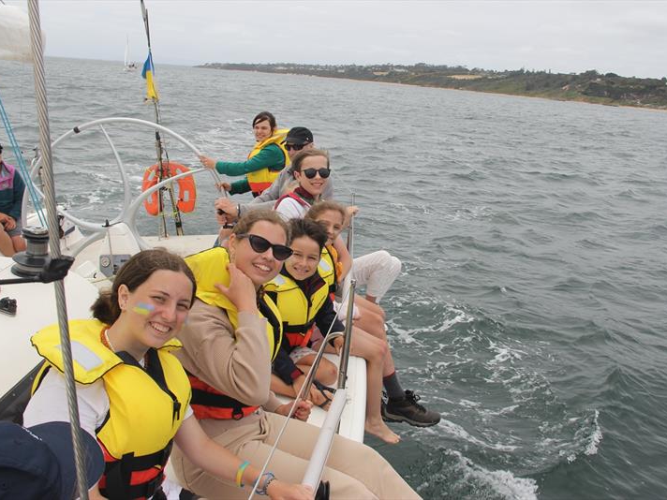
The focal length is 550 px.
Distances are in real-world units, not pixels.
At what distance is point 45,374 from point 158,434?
1.11 feet

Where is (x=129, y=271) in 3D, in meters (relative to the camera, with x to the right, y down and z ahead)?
(-0.56, 0.06, 1.50)

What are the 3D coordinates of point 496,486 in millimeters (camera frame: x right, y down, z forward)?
(1052, 1524, 3581)

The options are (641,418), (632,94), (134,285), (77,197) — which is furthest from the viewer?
(632,94)

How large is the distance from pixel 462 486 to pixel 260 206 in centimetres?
218

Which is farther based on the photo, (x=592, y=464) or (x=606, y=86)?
(x=606, y=86)

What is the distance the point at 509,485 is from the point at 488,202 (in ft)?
29.5

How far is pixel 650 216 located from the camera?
40.5 ft

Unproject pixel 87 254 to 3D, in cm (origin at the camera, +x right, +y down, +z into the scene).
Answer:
(-209, 4, 464)

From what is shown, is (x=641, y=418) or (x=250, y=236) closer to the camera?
(x=250, y=236)

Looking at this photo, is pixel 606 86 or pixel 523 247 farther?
pixel 606 86

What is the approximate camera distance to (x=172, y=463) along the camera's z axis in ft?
6.67

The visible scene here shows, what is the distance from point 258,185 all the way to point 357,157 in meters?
11.3

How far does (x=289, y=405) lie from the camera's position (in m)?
2.27

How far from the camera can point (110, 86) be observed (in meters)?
29.9

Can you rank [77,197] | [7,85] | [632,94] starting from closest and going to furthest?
1. [77,197]
2. [7,85]
3. [632,94]

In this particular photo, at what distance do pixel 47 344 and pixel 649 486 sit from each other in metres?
4.15

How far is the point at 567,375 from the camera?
5.19 meters

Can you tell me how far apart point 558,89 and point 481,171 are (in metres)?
73.3

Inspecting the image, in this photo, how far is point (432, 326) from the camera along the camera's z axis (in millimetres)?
5712

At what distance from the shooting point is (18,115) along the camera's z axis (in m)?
15.1

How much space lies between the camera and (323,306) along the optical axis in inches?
112

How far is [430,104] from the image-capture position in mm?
45940
